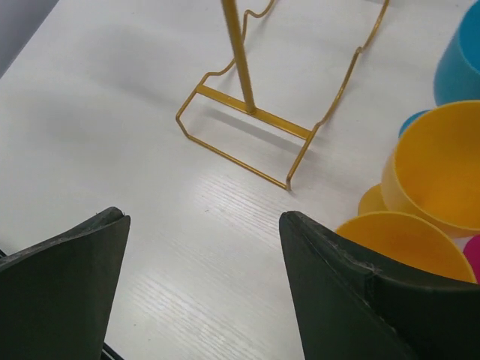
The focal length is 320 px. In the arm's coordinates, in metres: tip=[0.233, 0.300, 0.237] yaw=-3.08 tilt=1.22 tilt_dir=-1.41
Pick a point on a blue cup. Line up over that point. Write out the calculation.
Blue cup: at (476, 56)
Spot straight below the gripper: (261, 260)
Gap right in the picture ≈ 0.174 m
Gap up in the picture ≈ 0.124 m
Picture right, in the arm's axes = (cos(yaw), sin(yaw)) = (cos(-3.08), sin(-3.08)) = (-0.998, -0.062)
Picture up, in the arm's axes = (-sin(yaw), cos(yaw)) = (0.062, -0.998)
Move = gap right × picture right + gap up × picture up = 0.174 × (-0.998, -0.062) + 0.124 × (0.062, -0.998) = (-0.166, -0.135) m
Target = tip + move = (0.233, 0.300) + (-0.166, -0.135) = (0.067, 0.165) m
Length of the move = √((-0.166)² + (-0.135)²) = 0.214 m
Lined up already (within 0.02 m)? 0.214 ≥ 0.02, so no
